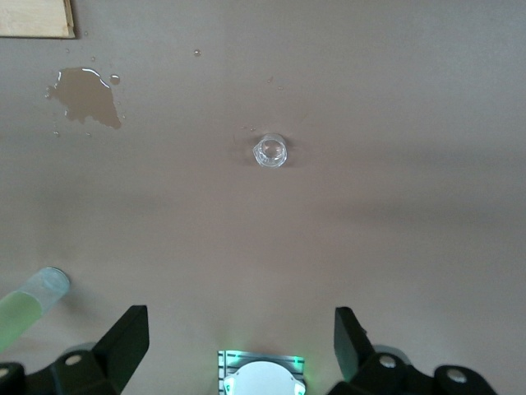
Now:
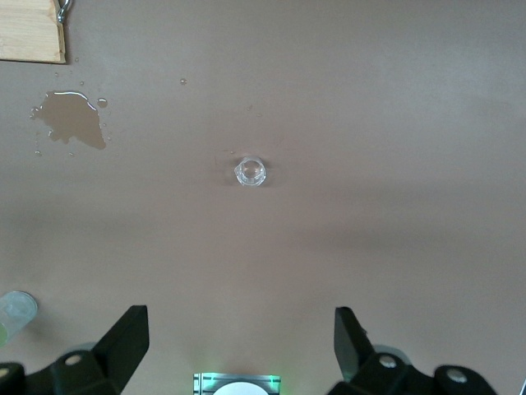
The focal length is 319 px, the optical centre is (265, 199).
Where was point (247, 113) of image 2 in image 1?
[267, 85]
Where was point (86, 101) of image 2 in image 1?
[99, 78]
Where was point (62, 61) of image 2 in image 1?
[71, 35]
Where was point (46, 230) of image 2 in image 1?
[71, 210]
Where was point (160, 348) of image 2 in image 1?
[185, 325]
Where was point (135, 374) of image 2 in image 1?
[162, 348]
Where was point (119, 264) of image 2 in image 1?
[141, 244]
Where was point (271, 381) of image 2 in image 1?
[295, 361]
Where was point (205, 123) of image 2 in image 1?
[222, 99]
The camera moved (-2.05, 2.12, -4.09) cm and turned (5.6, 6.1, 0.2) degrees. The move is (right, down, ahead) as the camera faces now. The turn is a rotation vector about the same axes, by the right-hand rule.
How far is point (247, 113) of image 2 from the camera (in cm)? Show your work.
Match in image 1: (267, 85)
Lens distortion: small
Corrected for the turn = (267, 85) rotated by (-5.6, -6.1, -0.2) degrees = (233, 119)
Parallax in x = 233 − 247 = -14 px
Pixels from centre = 233 − 265 = -32 px
Depth = (focal length × move right − pixels from centre × move ahead) ÷ parallax = (319 × (-2.05) − (-32) × (-4.09)) ÷ (-14) = (-653.95 − 130.88) ÷ (-14) = -784.83 ÷ (-14) = 56.1 cm
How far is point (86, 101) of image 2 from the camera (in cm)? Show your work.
Match in image 1: (99, 78)
Lens distortion: small
Corrected for the turn = (99, 78) rotated by (-5.6, -6.1, -0.2) degrees = (59, 107)
Parallax in x = 59 − 86 = -27 px
Pixels from centre = 59 − 265 = -206 px
Depth = (focal length × move right − pixels from centre × move ahead) ÷ parallax = (319 × (-2.05) − (-206) × (-4.09)) ÷ (-27) = (-653.95 − 842.54) ÷ (-27) = -1496.49 ÷ (-27) = 55.4 cm
